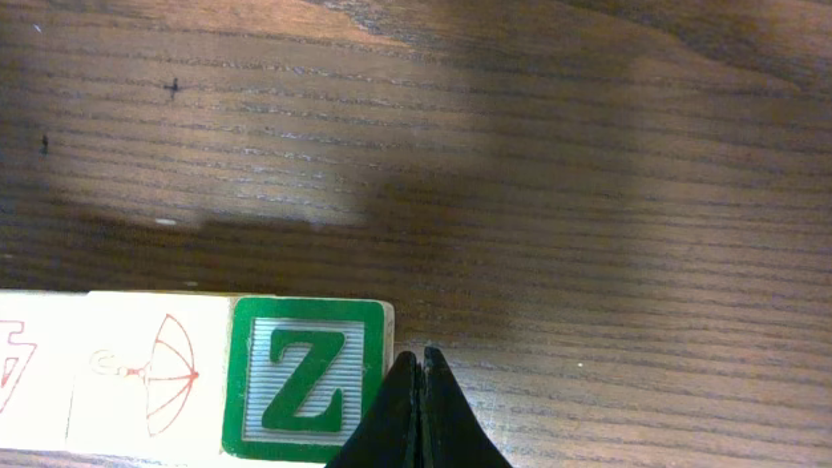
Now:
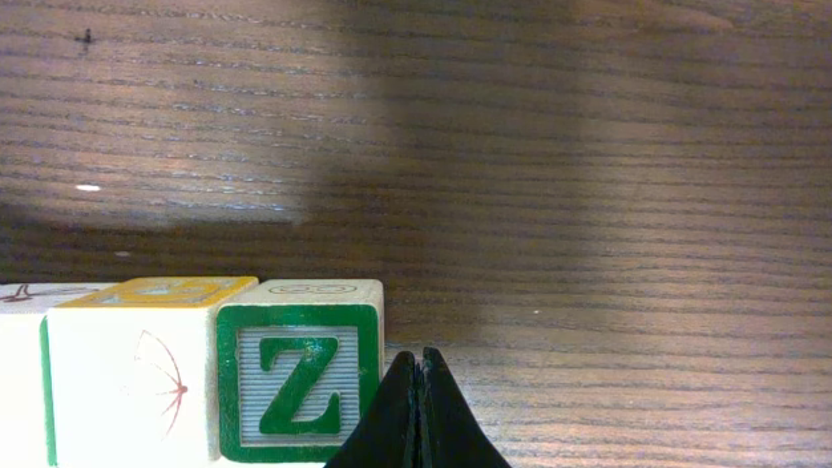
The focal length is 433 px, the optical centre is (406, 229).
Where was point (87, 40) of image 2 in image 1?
[174, 88]
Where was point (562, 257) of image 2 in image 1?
[610, 312]
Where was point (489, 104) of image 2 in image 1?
[545, 159]
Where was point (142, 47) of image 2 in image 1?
[222, 95]
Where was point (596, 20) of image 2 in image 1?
[656, 81]
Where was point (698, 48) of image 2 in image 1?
[761, 111]
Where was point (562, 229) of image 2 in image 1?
[611, 285]
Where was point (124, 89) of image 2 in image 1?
[203, 133]
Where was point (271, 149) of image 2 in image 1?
[333, 194]
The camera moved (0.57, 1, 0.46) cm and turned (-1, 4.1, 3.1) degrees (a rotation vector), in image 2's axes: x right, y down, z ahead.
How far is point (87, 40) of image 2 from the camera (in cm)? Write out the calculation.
In image 1: (174, 88)
Lens distortion: small
With the camera's turn undone = (174, 88) rotated by (1, -4.1, -3.1) degrees = (123, 88)
Shift in y = 88 - 40 = 48 px
Pixels from centre = 88 - 229 = -141 px
Depth = (focal length * move down - pixels from centre * move ahead) / shift = (433 * 1 - (-141) * 0.46) / 48 = (433 - (-64.86)) / 48 = 497.86 / 48 = 10.4 cm
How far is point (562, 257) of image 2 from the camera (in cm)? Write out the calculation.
In image 1: (610, 312)
Lens distortion: small
With the camera's turn undone = (610, 312) rotated by (1, -4.1, -3.1) degrees = (577, 292)
Shift in y = 292 - 257 = 35 px
Pixels from centre = 292 - 229 = 63 px
Depth = (focal length * move down - pixels from centre * move ahead) / shift = (433 * 1 - 63 * 0.46) / 35 = (433 - 28.98) / 35 = 404.02 / 35 = 11.5 cm
